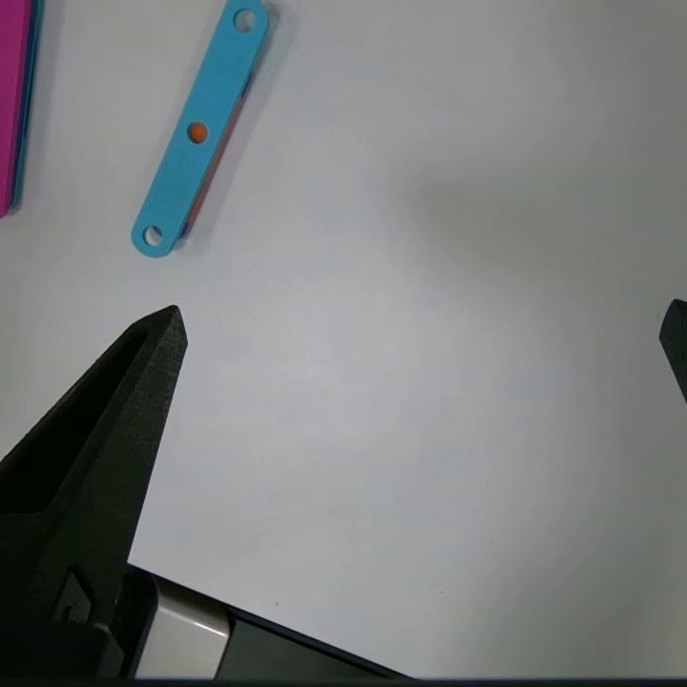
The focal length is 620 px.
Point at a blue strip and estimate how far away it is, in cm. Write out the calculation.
Pixel: (233, 51)
Edge pixels: (179, 118), (223, 136)
Apparent size = sqrt((223 - 179)**2 + (136 - 118)**2) = 48 px
Real size ~ 2.1 cm
Depth = focal length * real size / apparent size = 620 * 2.1 / 48 = 27.1 cm
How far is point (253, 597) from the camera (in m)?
0.328
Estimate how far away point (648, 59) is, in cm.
25.8
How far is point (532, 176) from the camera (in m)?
0.271
